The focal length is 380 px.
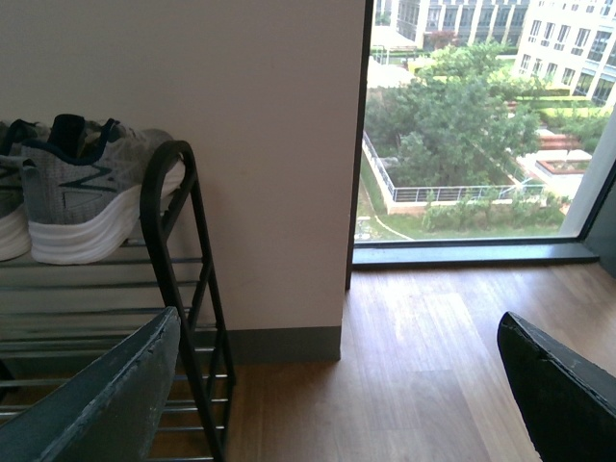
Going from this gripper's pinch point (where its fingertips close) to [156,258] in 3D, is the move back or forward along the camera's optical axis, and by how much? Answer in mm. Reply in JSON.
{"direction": "forward", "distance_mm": 268}

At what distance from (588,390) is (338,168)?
1.765ft

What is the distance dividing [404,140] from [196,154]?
2.101ft

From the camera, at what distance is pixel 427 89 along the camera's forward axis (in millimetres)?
934

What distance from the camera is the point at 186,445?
741mm

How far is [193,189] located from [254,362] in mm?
477

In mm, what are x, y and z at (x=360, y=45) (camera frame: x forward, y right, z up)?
(497, 68, 248)

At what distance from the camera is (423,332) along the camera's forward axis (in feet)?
3.227

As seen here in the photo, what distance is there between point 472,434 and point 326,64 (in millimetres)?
741

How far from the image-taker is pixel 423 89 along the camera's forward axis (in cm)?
93.5

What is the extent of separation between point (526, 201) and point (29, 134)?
1.244 metres

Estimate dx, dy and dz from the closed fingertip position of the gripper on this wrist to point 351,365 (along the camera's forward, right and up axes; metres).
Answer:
(0.800, 0.094, -0.283)

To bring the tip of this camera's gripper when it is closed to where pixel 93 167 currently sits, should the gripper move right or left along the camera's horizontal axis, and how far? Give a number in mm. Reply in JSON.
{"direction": "left", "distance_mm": 210}

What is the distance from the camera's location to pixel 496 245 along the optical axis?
1.245 m

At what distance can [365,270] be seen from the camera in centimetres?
120.2

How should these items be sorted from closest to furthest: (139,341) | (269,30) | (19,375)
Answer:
(139,341)
(269,30)
(19,375)

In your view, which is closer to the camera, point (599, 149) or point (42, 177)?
point (42, 177)

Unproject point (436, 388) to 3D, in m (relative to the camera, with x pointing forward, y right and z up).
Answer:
(0.846, 0.284, -0.339)

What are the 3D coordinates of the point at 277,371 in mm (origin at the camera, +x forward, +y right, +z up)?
(884, -71, -313)

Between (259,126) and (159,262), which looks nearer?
(159,262)

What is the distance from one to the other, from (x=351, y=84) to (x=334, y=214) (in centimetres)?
20.9

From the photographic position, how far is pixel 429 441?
750 millimetres

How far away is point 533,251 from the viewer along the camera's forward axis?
48.27 inches

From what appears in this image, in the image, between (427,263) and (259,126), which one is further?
(427,263)

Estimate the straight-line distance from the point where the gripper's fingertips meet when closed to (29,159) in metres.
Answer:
0.369

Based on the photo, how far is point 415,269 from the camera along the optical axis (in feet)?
3.948

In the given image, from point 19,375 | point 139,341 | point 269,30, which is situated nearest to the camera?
point 139,341
